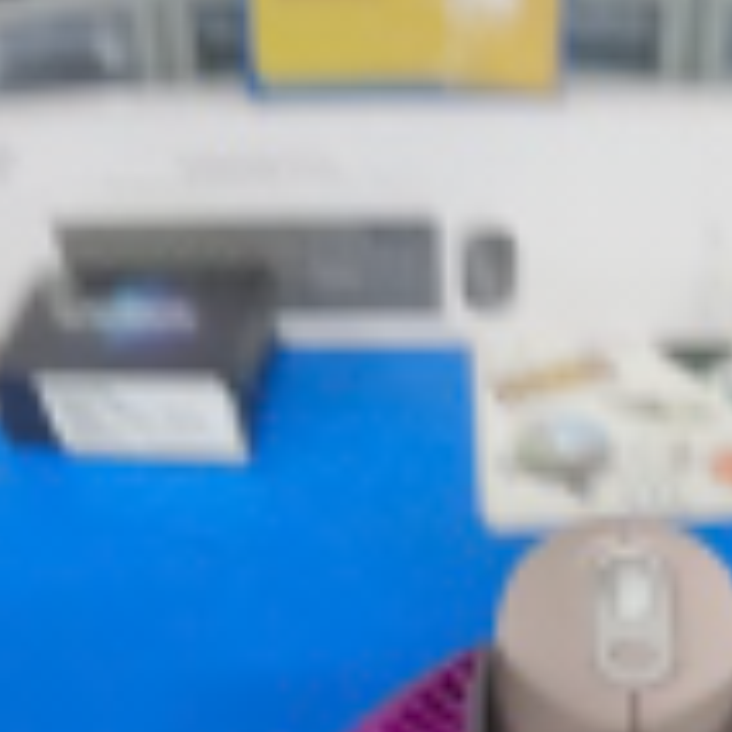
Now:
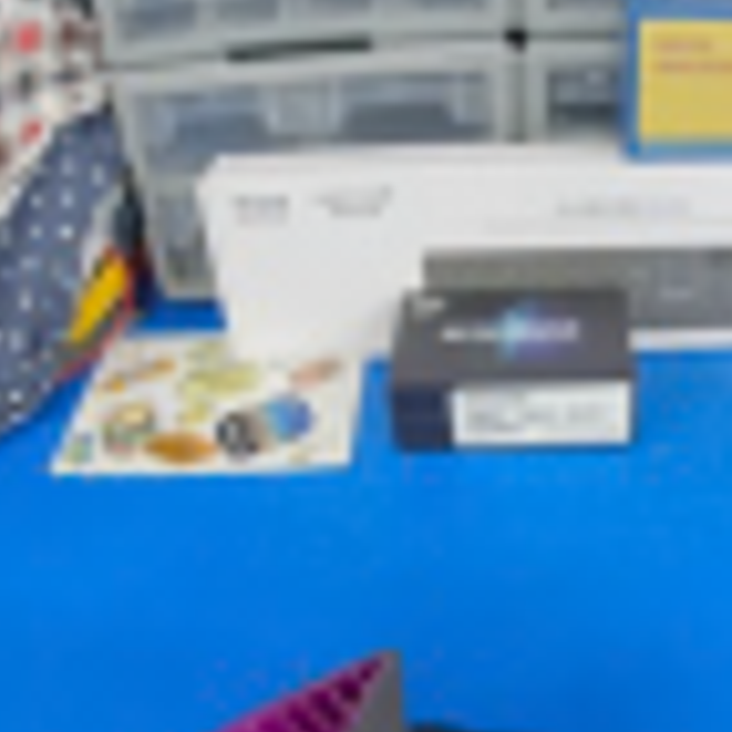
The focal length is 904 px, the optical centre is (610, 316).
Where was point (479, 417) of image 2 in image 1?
[76, 413]
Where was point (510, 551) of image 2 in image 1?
[74, 579]
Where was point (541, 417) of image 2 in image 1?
[137, 418]
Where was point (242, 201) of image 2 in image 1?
out of view
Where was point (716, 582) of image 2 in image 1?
[286, 649]
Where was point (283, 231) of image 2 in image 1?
out of view
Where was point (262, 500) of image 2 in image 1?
out of view
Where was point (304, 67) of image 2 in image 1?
out of view
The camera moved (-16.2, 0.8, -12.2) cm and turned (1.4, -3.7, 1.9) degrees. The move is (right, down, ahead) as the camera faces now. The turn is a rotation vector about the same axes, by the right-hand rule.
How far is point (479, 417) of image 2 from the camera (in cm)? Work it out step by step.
Same point in image 1: (76, 413)
Lens distortion: too large to triangulate
Depth ≈ 52.5 cm
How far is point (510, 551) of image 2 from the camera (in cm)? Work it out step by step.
Same point in image 1: (74, 579)
Lens distortion: too large to triangulate
Depth ≈ 47.7 cm
